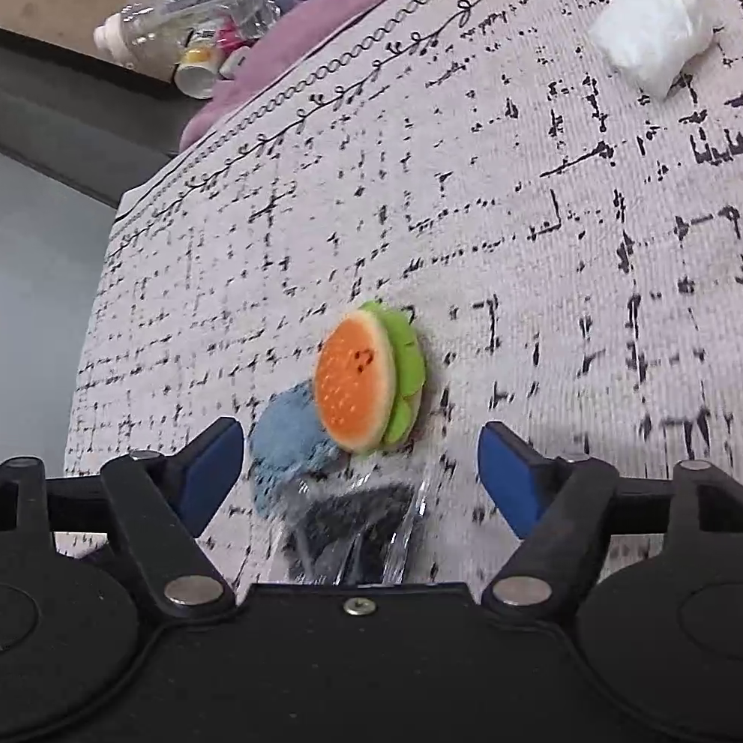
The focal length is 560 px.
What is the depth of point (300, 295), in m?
0.314
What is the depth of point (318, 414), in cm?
25.1
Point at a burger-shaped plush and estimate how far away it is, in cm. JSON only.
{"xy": [370, 374], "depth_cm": 20.9}
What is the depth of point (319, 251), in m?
0.315
